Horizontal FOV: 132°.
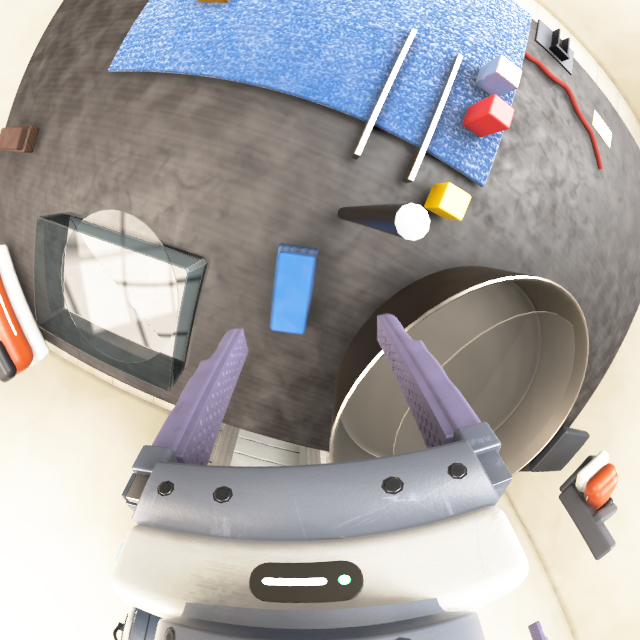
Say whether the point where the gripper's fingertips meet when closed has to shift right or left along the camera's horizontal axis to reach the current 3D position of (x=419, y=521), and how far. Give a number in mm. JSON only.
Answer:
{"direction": "right", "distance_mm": 24}

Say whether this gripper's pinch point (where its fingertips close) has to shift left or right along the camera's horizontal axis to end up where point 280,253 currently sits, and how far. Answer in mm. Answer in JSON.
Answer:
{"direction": "left", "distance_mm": 39}

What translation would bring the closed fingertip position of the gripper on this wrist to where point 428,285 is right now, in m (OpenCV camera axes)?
(0.134, -0.050, 0.144)

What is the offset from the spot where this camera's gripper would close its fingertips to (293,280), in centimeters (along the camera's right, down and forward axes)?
(-2.5, -5.4, 14.7)

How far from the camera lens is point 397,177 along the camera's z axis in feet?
1.019

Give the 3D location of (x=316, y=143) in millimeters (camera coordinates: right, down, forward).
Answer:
(-4, -215, 292)

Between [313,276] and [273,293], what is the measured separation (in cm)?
5.4

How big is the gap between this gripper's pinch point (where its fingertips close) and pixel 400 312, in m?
0.161

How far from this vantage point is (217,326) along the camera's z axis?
37.9cm

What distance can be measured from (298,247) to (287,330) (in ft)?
0.332

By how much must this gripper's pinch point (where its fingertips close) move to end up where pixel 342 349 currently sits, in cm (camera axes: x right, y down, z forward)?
(3.8, 3.4, 23.2)

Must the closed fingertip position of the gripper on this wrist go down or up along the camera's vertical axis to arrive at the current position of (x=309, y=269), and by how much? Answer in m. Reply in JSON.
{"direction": "up", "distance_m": 0.066}

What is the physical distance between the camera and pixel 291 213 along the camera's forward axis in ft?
1.067

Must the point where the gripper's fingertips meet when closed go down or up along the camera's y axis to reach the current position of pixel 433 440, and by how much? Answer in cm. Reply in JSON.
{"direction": "down", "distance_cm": 3.1}

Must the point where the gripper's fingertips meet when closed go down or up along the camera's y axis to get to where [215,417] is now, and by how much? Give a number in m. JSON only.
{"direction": "down", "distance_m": 0.032}

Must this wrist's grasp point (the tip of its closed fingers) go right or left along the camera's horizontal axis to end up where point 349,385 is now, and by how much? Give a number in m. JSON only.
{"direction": "right", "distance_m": 0.037}

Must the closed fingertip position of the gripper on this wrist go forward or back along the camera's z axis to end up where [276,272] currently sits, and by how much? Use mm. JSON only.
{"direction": "forward", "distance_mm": 145}

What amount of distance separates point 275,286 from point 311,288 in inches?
1.79

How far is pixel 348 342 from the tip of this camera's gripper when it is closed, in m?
0.234

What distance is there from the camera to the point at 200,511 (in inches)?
1.79
